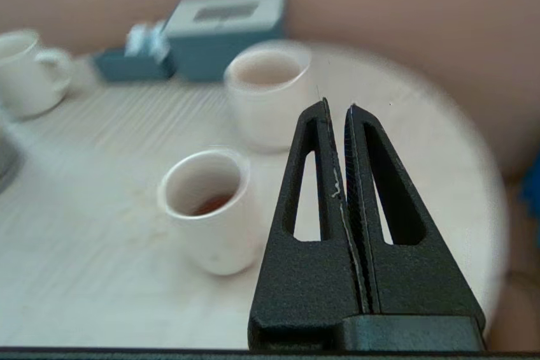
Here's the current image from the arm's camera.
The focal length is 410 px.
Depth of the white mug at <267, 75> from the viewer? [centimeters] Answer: approx. 51.4 cm
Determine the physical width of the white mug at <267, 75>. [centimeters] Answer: approx. 10.1 cm
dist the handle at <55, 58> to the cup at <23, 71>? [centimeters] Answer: approx. 4.4 cm
